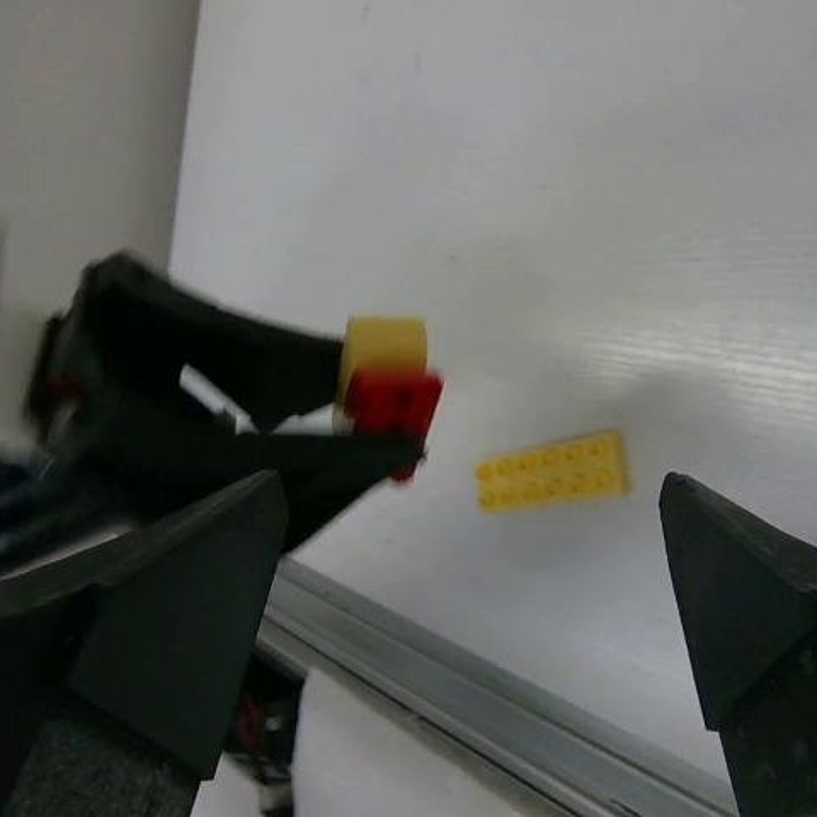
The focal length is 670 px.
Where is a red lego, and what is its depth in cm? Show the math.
Position in the image: (388, 400)
Edges: (346, 397), (436, 406)
Size in pixels = √((436 − 346)² + (406 − 397)²) = 90 px
Real size ≈ 3.6 cm
Distance from the camera = focal length × real size ÷ size in pixels = 670 × 3.6 ÷ 90 = 26.8 cm
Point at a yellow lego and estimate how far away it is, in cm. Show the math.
Position in the image: (574, 468)
Edges: (547, 447), (555, 502)
Size in pixels = √((555 − 547)² + (502 − 447)²) = 56 px
Real size ≈ 3.0 cm
Distance from the camera = focal length × real size ÷ size in pixels = 670 × 3.0 ÷ 56 = 35.9 cm
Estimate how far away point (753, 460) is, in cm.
30.0
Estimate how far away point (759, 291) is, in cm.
30.3
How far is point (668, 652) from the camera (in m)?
0.321
